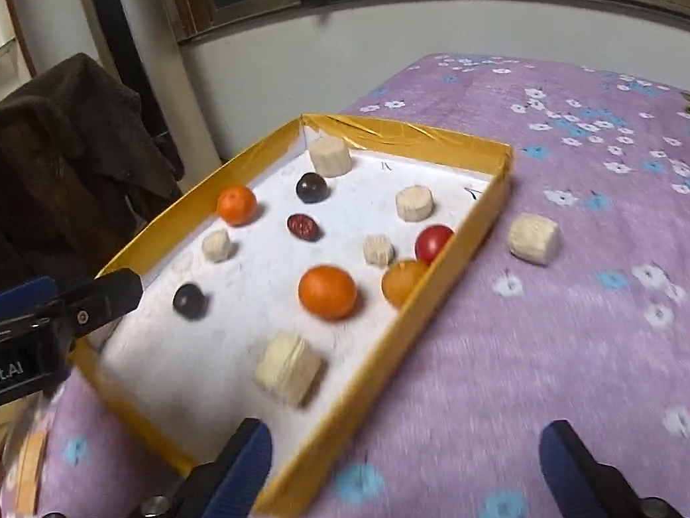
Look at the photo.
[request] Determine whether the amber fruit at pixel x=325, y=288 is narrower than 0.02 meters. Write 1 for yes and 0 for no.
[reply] 0
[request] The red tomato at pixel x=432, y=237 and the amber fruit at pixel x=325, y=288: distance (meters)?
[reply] 0.076 meters
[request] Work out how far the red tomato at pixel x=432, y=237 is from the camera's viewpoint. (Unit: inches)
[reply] 10.1 inches
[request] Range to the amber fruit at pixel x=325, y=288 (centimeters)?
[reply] 23.3 centimeters
